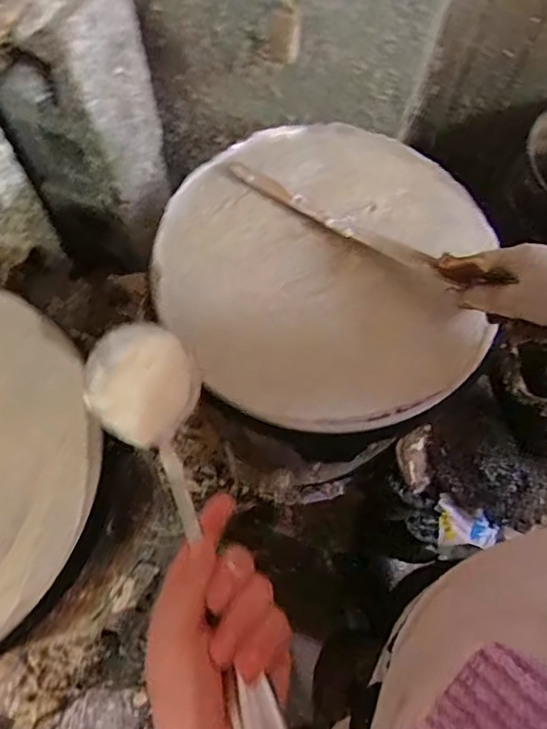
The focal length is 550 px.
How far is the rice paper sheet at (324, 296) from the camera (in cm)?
59.4
